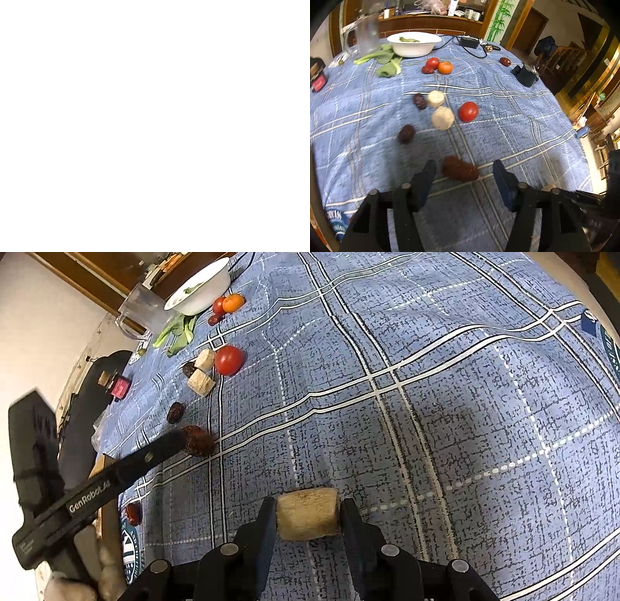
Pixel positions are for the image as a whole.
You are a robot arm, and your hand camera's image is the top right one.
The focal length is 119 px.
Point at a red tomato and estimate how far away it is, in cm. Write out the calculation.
Location: (468, 112)
Endpoints: (460, 120), (476, 104)
Size in the image = √((476 − 460)² + (120 − 104)²) = 23 px
True size ≈ 3.5 cm
Depth = focal length × true size / size in the image = 119 × 3.5 / 23 = 18.1 cm
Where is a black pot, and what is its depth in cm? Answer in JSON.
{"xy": [526, 74], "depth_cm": 29.0}
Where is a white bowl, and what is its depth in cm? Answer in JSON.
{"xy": [414, 45], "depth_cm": 20.9}
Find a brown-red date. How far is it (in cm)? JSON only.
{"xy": [460, 169], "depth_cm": 13.6}
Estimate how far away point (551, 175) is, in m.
0.173
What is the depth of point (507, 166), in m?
0.164
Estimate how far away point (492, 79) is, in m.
0.271
